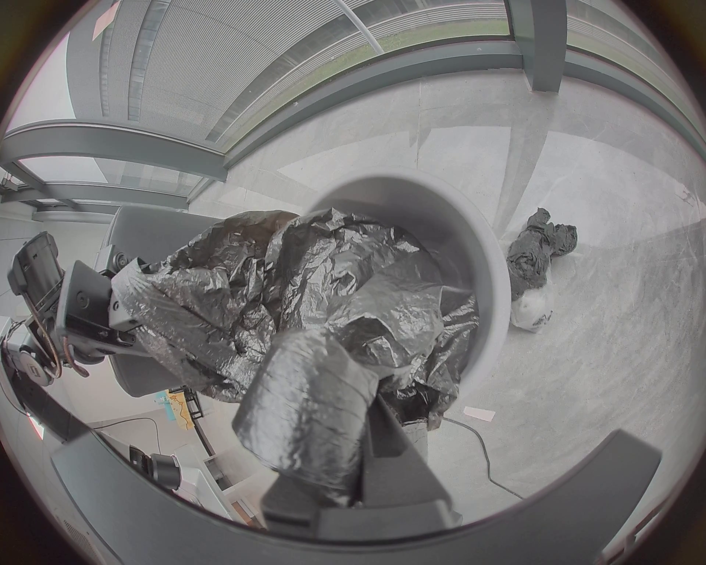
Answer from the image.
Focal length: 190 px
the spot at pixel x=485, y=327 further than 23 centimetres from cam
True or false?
False.

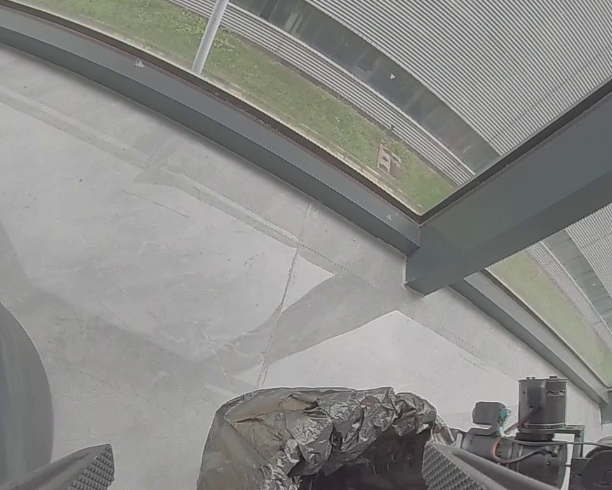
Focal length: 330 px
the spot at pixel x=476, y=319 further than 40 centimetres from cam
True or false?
True.

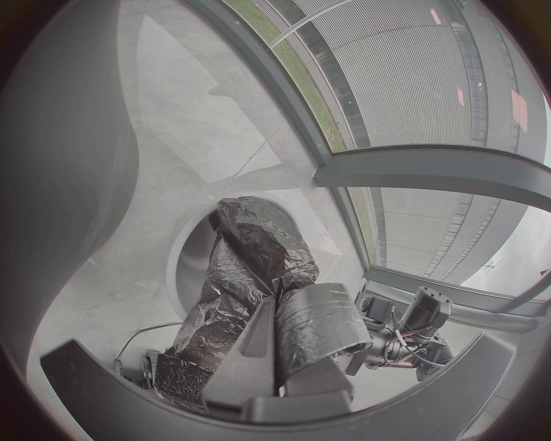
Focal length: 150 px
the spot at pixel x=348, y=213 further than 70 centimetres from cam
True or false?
True.

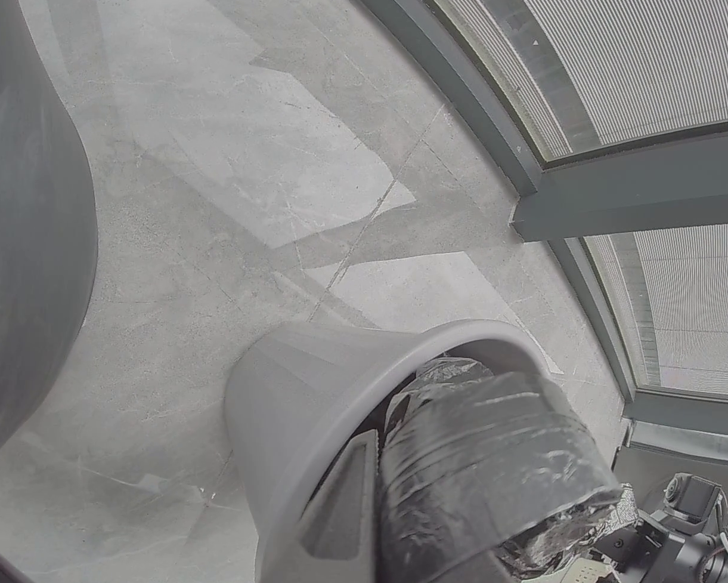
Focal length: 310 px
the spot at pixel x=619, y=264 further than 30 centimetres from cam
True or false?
True.

